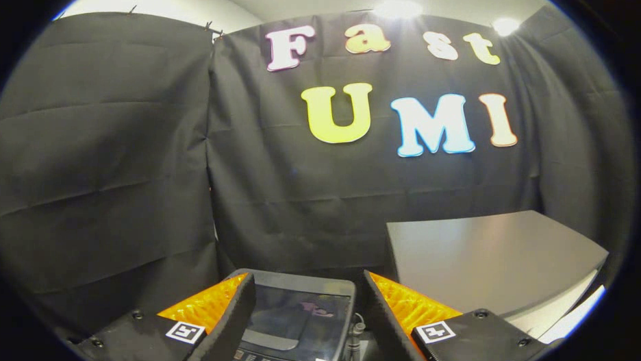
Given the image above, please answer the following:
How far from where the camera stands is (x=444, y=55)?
82.8 cm

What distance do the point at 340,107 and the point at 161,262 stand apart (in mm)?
1091

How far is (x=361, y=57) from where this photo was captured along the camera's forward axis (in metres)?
0.94

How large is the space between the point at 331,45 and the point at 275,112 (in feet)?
1.66

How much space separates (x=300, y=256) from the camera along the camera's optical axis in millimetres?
956

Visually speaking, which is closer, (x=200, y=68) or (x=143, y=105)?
(x=143, y=105)

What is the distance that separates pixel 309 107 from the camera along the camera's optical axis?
0.99 metres

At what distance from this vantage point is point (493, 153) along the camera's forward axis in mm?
813

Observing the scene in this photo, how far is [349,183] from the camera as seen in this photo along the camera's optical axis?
0.97 m

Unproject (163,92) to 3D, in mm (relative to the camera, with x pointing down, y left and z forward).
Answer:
(-454, 680, 730)

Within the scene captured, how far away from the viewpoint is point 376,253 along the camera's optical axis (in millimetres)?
932

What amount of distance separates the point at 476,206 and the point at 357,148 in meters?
0.65

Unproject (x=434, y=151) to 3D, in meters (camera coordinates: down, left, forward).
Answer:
(-0.148, -0.501, 0.892)

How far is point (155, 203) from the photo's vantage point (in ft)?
2.30

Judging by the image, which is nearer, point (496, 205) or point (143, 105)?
point (143, 105)

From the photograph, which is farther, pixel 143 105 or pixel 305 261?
pixel 305 261

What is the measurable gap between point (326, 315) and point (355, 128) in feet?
2.76
